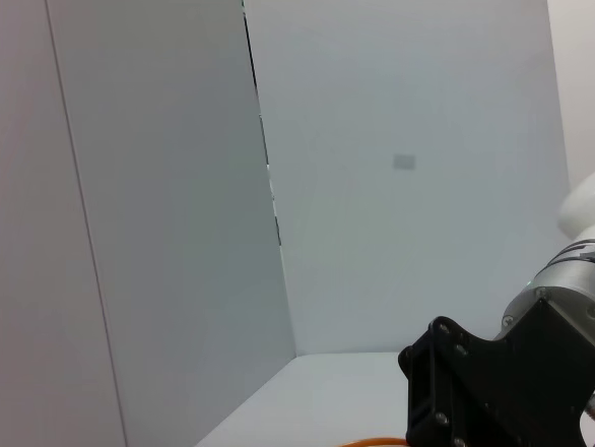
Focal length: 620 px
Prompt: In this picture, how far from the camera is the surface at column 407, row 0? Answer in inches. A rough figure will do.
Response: around 33 in

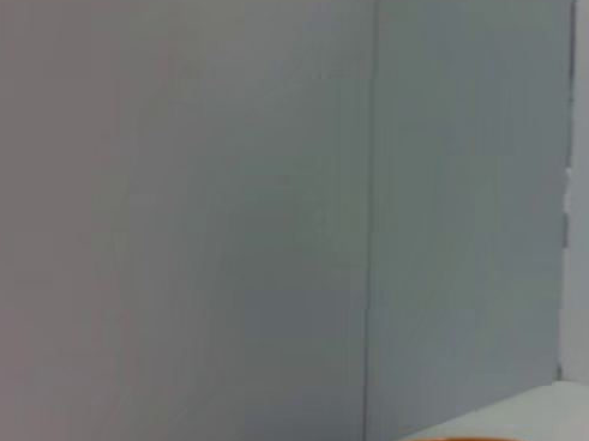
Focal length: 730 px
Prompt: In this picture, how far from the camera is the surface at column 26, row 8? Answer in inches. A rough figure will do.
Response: around 16 in

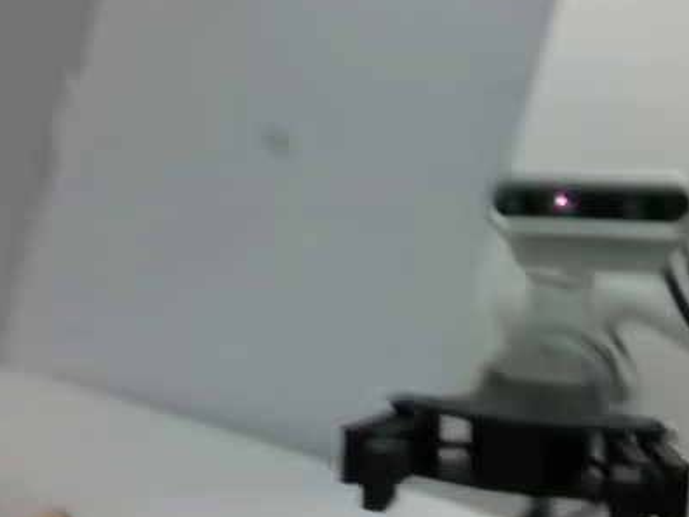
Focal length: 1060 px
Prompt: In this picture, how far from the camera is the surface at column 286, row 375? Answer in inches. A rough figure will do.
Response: around 37 in

